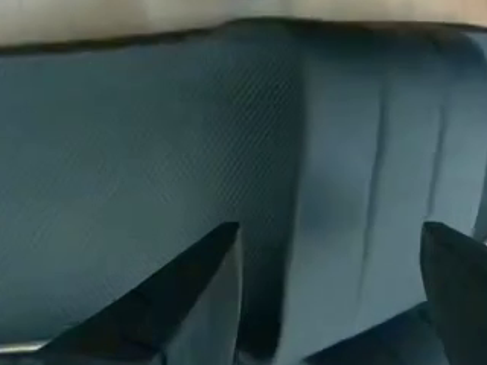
Depth aside, aligning with the matte black textured rubber slide at x=26, y=169 needs a move of 8 centimeters to the left and 1 centimeter up.
